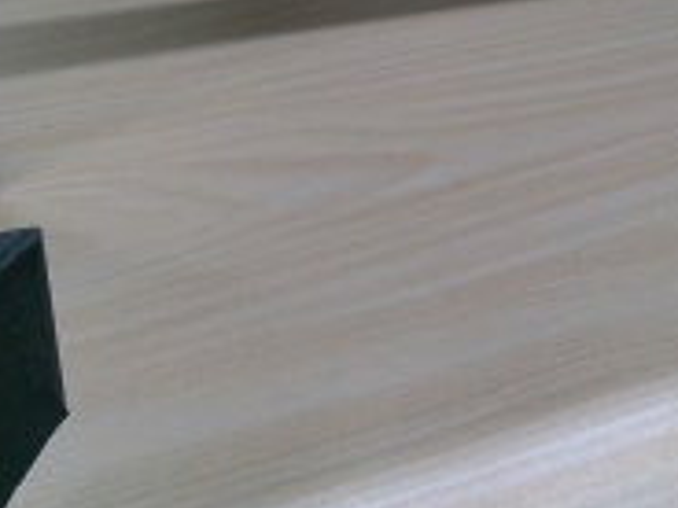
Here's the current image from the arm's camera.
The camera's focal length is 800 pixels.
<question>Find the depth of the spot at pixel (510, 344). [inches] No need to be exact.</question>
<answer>approximately 7 in</answer>
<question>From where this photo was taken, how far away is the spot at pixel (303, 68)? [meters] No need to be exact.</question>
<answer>approximately 0.26 m</answer>
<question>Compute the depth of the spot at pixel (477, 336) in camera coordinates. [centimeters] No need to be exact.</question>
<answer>approximately 17 cm</answer>
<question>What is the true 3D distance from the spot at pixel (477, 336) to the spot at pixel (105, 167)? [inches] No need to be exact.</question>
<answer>approximately 4 in</answer>
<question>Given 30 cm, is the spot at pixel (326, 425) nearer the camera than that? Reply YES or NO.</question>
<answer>YES</answer>
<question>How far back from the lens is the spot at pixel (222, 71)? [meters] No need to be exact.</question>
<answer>approximately 0.26 m</answer>
